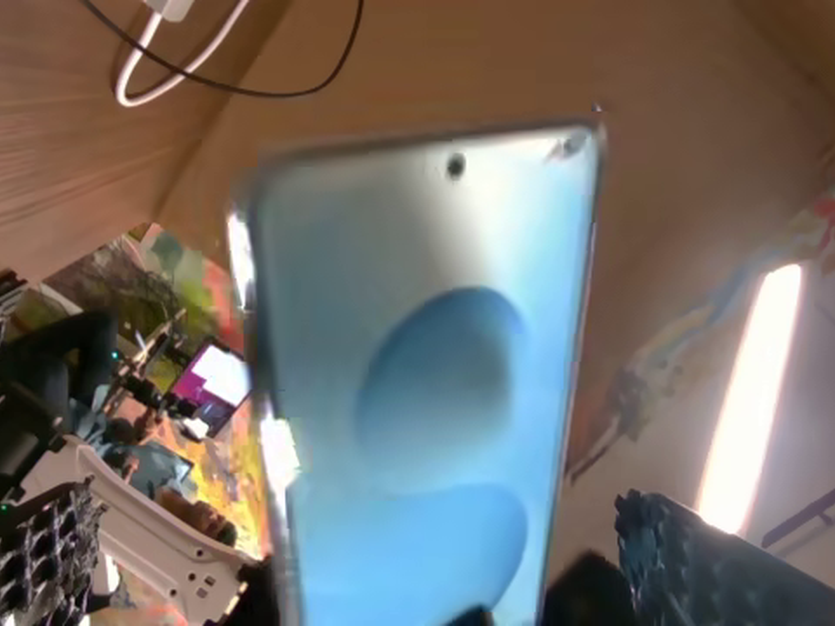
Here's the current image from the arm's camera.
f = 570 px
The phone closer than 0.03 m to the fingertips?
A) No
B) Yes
A)

